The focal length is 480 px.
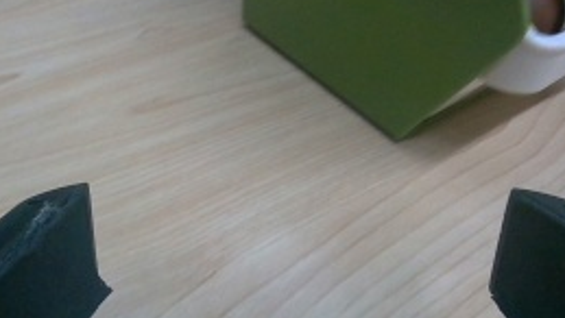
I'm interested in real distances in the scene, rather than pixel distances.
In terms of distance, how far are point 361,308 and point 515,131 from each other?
0.420 ft

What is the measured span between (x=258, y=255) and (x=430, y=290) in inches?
2.33

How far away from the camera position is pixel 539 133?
0.229 metres

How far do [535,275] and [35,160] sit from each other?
0.176 m

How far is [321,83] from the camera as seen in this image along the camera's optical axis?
24.0 centimetres

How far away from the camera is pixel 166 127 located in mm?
205

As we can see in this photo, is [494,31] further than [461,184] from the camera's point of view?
No

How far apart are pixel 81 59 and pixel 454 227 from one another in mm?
190

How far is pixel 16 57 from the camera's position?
0.232 m

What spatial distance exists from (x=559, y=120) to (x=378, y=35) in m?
0.108

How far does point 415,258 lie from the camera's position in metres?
0.169

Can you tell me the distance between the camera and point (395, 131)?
0.208 meters

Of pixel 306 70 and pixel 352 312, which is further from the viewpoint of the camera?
pixel 306 70

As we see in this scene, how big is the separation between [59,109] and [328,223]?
5.05 inches

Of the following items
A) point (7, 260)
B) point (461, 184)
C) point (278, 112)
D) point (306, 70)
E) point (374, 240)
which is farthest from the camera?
point (306, 70)

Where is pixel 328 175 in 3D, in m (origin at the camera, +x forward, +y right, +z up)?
(0.194, 0.018, -0.007)

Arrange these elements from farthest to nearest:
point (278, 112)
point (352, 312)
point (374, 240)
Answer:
point (278, 112)
point (374, 240)
point (352, 312)

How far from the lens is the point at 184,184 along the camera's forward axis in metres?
0.182

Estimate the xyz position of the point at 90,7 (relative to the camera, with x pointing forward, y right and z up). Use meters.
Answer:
(0.274, -0.111, 0.087)

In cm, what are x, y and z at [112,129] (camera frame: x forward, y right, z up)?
(20.1, -7.3, 1.3)

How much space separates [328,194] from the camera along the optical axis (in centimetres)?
18.6

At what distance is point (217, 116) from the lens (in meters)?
0.214

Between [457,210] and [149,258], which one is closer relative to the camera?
[149,258]
